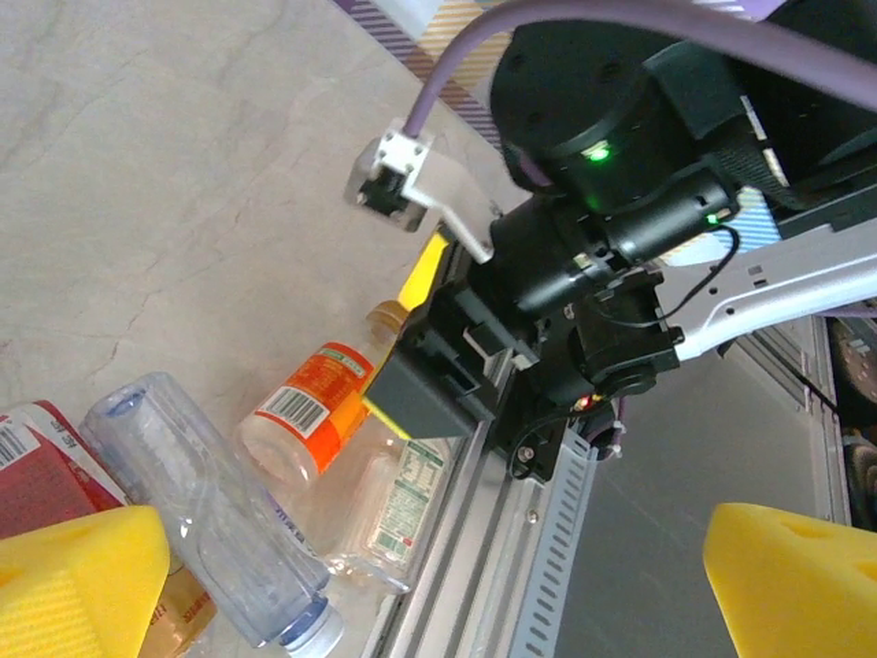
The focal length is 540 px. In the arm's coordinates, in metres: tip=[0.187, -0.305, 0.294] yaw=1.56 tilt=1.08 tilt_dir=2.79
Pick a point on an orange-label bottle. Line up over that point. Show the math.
Orange-label bottle: pixel (318, 405)
Spot straight below the gripper: (193, 601)
Gap right in the picture ≈ 0.050 m
Gap up in the picture ≈ 0.108 m
Picture right, in the arm's axes = (cos(yaw), sin(yaw)) = (cos(1.56), sin(1.56)) = (0.011, 1.000)
Picture up, in the arm's axes = (-sin(yaw), cos(yaw)) = (-1.000, 0.011)
Move = gap right × picture right + gap up × picture up = 0.050 × (0.011, 1.000) + 0.108 × (-1.000, 0.011) = (-0.107, 0.051) m
Target = tip + move = (0.187, -0.305) + (-0.107, 0.051) = (0.080, -0.254) m
Distance to move = √((-0.107)² + 0.051²) = 0.119 m
Lined up already (within 0.02 m)? 0.119 ≥ 0.02, so no
